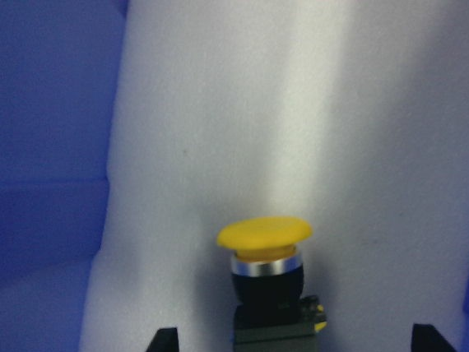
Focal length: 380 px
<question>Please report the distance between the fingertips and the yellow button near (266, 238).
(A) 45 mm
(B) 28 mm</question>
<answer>A</answer>
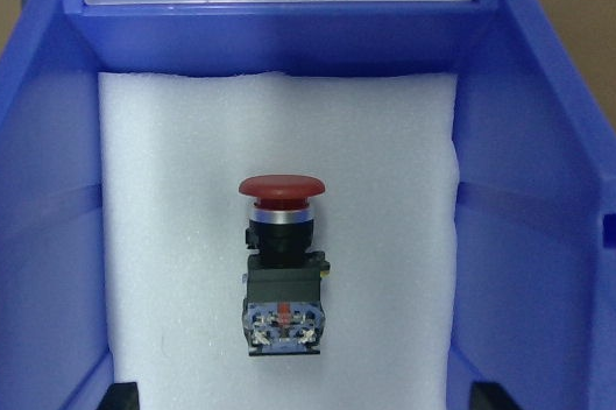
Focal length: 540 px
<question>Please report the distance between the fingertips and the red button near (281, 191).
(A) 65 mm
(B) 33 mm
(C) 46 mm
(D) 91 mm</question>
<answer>D</answer>
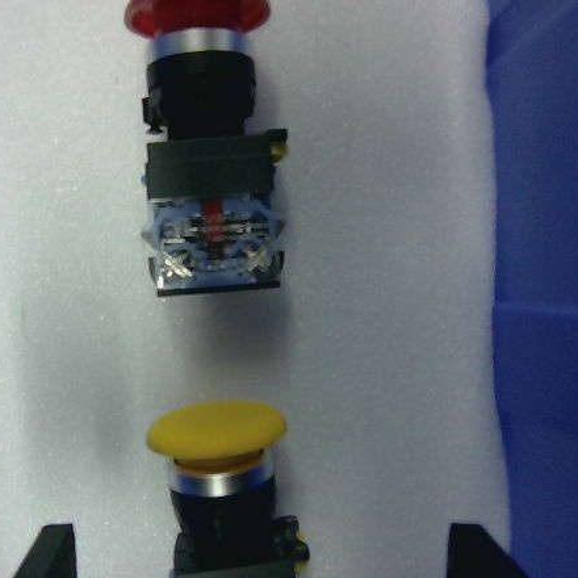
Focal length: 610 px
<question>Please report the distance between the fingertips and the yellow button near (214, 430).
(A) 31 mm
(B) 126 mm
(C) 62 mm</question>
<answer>A</answer>
